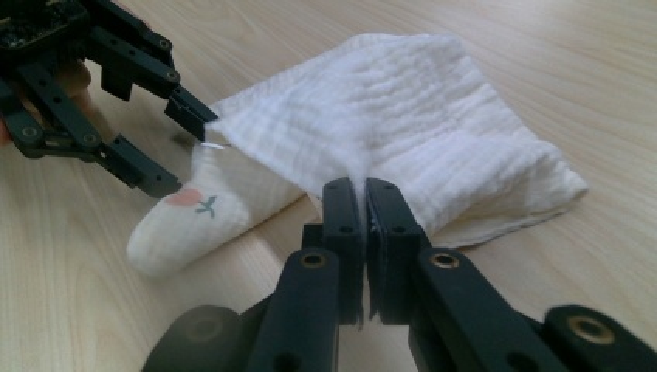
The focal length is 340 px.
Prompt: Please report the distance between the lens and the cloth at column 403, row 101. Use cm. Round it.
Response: 17 centimetres

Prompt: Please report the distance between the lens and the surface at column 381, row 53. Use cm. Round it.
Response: 17 centimetres

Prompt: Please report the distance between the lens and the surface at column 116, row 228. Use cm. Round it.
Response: 19 centimetres

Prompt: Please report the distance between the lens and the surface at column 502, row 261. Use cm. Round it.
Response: 15 centimetres

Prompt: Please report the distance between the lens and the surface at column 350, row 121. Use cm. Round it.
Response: 14 centimetres

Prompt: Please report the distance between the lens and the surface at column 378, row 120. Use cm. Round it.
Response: 16 centimetres

